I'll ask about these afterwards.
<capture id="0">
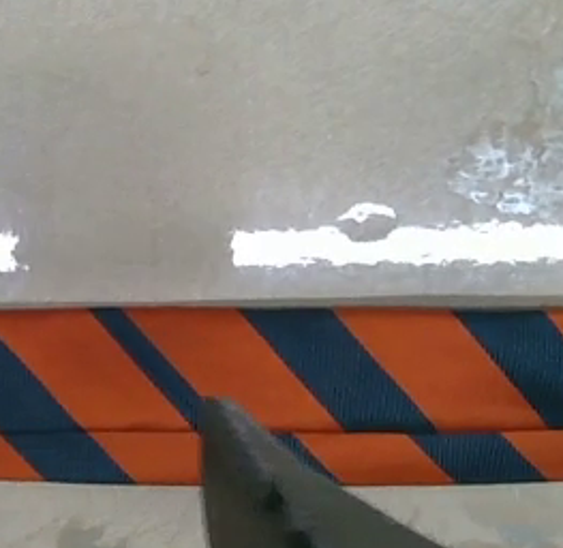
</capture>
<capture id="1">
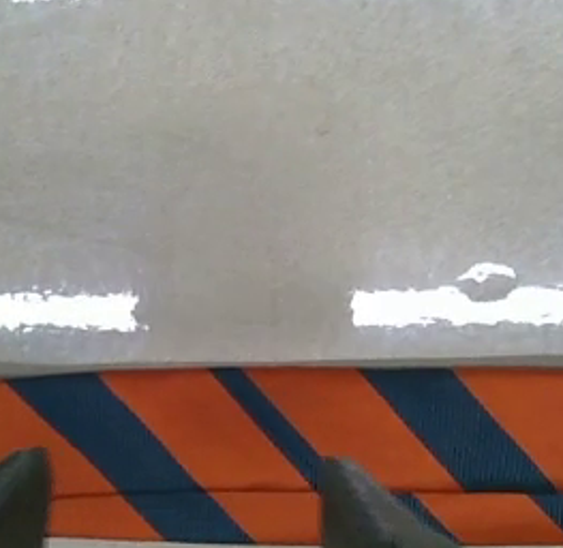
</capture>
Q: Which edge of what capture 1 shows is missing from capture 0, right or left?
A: left
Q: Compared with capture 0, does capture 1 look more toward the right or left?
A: left
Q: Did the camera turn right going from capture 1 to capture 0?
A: yes
